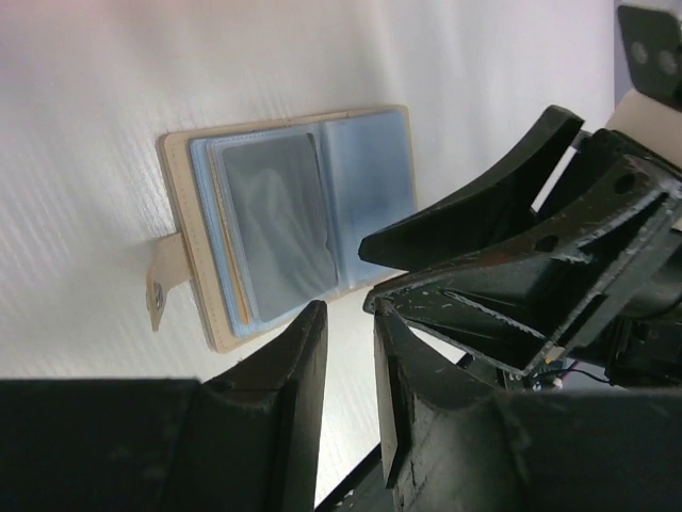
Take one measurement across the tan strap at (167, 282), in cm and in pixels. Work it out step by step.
True size ≈ 1.6 cm
Edge pixels: (146, 282), (184, 282)
Apparent size = 184 - 146 = 38 px
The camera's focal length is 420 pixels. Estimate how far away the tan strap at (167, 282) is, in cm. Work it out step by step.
Distance = focal length * true size / apparent size = 420 * 1.6 / 38 = 17.7 cm
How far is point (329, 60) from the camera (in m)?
0.225
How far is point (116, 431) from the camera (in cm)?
3.2
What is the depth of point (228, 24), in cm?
18.6
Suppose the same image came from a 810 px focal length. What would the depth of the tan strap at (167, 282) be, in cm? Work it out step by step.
Distance = focal length * true size / apparent size = 810 * 1.6 / 38 = 34.1 cm
